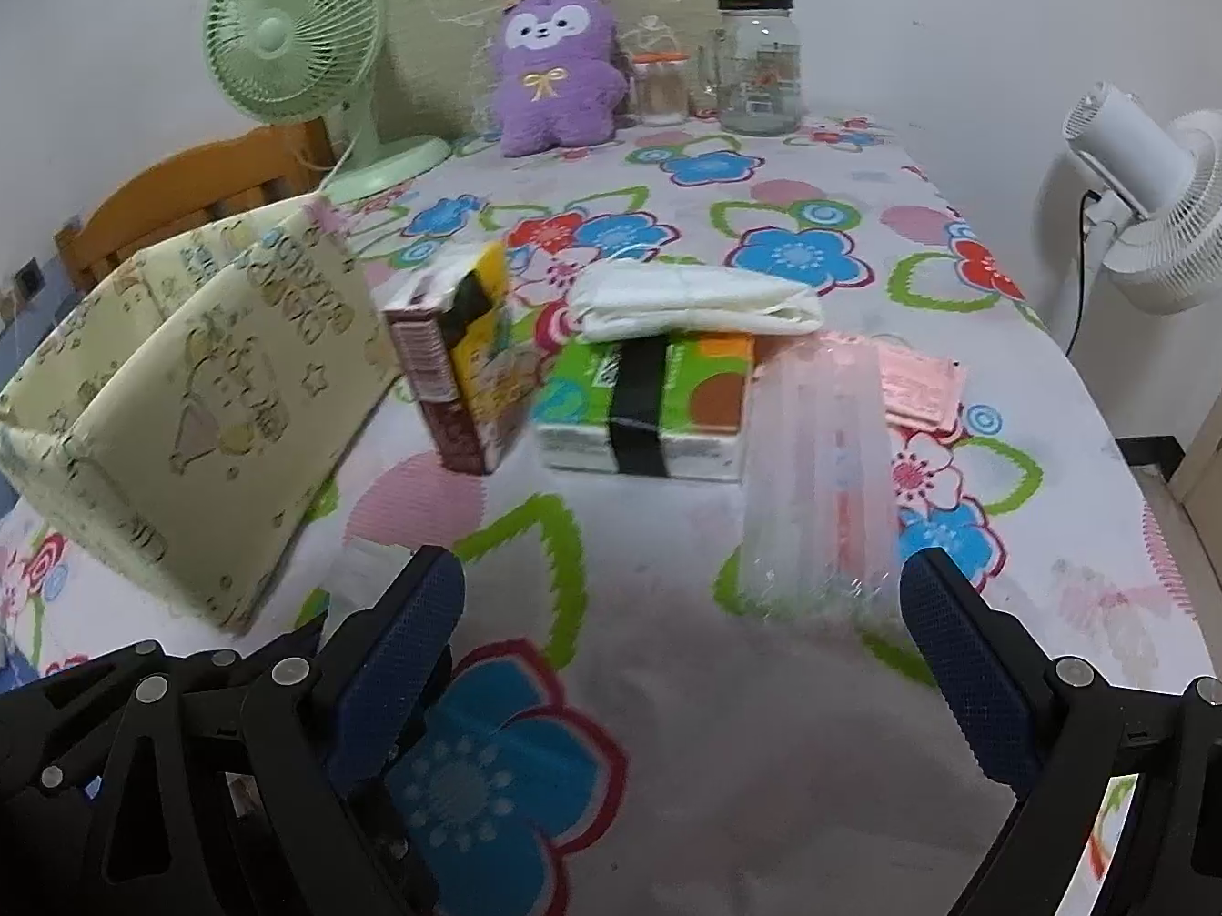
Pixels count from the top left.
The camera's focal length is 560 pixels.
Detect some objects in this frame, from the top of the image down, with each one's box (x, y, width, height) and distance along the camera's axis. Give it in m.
- glass jar: [631, 51, 59, 75]; 0.517 m
- white folded cloth: [569, 259, 254, 82]; 0.187 m
- pink packet: [823, 333, 142, 97]; 0.199 m
- clear plastic bag: [740, 336, 160, 284]; 0.148 m

